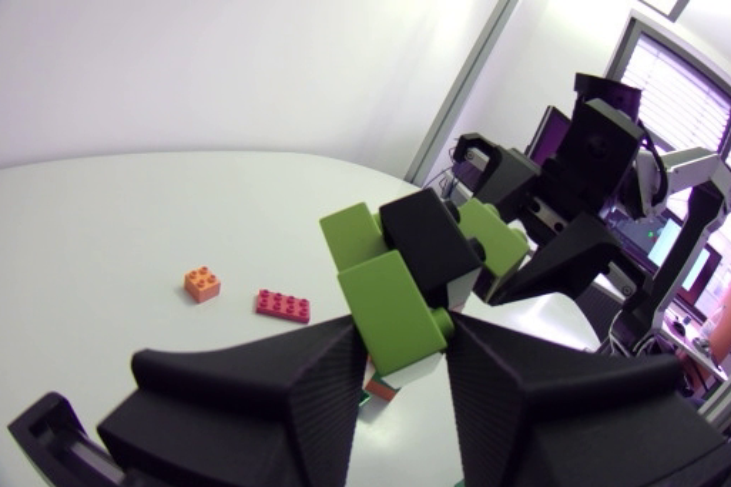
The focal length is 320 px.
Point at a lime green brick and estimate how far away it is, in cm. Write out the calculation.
Position in the image: (406, 332)
Endpoints: (374, 258), (419, 360)
Size in pixels = √((419 − 374)² + (360 − 258)²) = 111 px
Physical size ≈ 3.1 cm
Distance from the camera = focal length × physical size ÷ size in pixels = 320 × 3.1 ÷ 111 = 8.9 cm
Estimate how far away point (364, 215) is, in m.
0.120
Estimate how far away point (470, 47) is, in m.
1.319
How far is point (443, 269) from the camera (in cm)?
9.4
